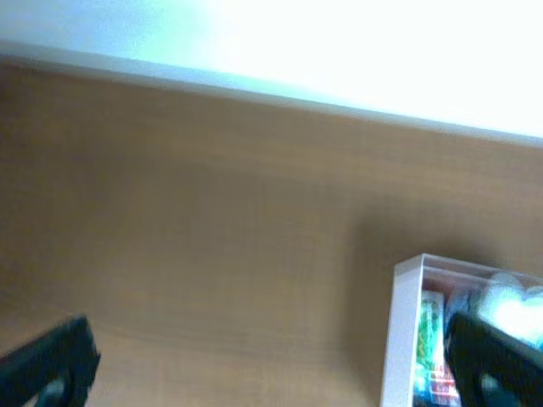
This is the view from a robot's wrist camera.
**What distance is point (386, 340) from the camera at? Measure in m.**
Roughly 0.483 m from the viewpoint.

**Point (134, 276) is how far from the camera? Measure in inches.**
It's roughly 19.8 in from the lens.

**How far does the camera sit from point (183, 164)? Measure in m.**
Looks like 0.555 m.

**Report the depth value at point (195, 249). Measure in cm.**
The depth is 51.5 cm.

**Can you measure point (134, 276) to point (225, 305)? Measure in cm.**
About 13.2 cm.

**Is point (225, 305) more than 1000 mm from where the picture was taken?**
No.

